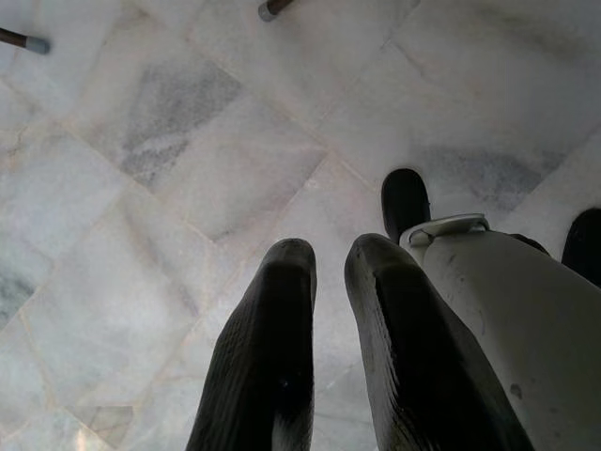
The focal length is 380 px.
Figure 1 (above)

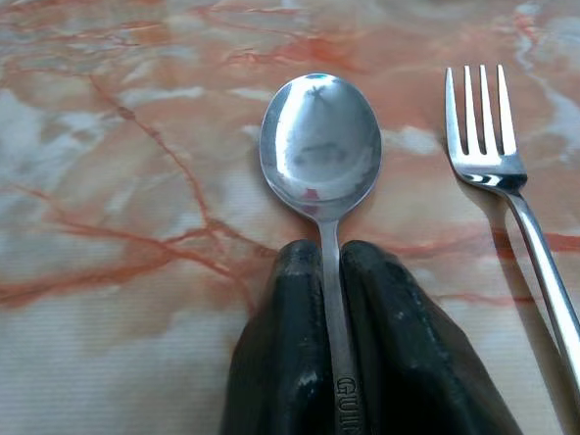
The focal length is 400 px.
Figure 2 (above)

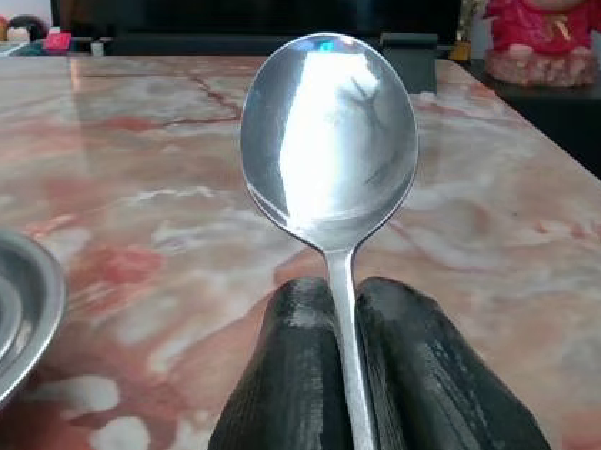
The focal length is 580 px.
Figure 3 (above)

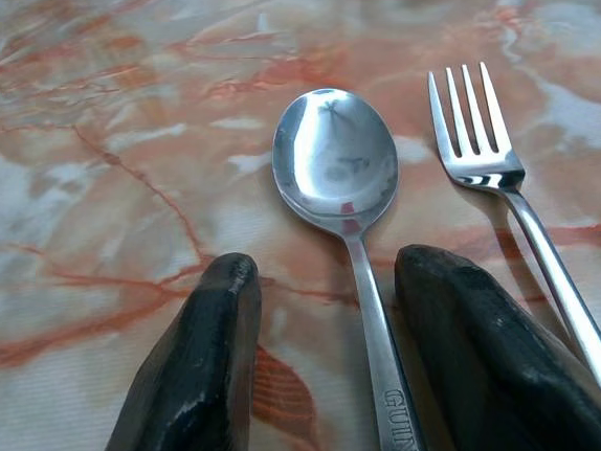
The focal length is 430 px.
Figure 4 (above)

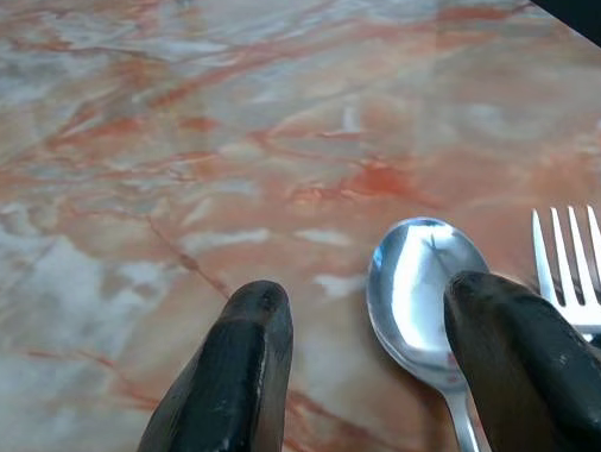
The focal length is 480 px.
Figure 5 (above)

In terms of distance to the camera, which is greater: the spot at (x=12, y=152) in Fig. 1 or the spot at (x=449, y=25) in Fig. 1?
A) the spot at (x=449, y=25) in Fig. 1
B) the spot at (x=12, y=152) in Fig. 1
B
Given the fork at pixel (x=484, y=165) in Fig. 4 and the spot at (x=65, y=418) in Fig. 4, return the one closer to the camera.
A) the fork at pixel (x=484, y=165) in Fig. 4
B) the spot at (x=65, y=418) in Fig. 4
B
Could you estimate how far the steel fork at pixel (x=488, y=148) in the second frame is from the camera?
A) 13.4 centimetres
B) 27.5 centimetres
A
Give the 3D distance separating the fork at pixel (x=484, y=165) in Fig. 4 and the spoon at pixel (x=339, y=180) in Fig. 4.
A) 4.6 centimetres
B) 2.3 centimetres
A
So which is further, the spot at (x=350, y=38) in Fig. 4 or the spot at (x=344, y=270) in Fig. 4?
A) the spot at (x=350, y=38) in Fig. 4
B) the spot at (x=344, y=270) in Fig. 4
A
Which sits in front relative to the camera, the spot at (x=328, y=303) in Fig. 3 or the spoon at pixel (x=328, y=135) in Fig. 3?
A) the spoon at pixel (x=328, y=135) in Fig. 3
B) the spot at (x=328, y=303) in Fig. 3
B
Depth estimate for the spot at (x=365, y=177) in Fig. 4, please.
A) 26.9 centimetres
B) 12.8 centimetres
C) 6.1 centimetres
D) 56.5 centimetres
B
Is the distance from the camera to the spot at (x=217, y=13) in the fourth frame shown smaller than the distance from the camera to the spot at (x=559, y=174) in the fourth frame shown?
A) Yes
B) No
B
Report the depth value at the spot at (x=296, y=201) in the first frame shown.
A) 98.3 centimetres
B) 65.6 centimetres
B
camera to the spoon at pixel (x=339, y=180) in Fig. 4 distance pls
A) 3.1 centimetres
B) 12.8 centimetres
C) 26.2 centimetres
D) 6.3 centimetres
B
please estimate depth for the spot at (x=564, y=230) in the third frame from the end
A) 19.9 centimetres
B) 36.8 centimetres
B
